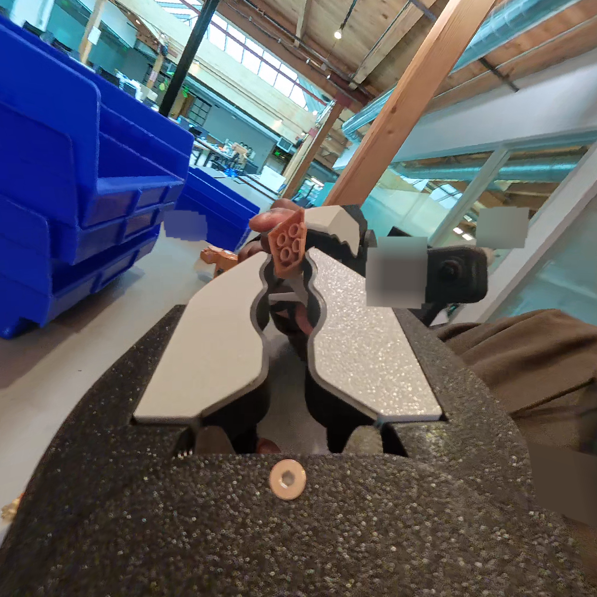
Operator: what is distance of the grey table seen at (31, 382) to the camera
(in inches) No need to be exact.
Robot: 8 inches
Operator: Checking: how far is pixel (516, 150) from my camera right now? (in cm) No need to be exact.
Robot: 266 centimetres
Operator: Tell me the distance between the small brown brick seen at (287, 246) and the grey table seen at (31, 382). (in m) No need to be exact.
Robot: 0.19 metres
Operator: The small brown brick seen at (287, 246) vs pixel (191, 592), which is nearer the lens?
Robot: pixel (191, 592)
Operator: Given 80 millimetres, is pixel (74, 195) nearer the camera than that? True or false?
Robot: false
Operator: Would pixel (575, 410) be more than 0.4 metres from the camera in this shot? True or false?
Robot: false
